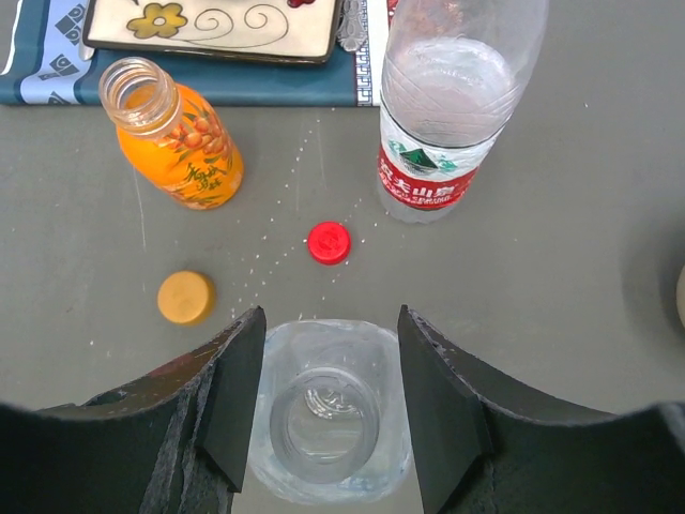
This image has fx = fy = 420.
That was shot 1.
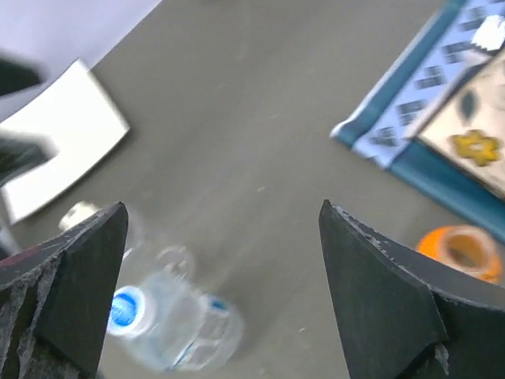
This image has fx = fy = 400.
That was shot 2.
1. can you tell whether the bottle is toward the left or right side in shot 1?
Right
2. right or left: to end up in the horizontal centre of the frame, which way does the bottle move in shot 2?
Right
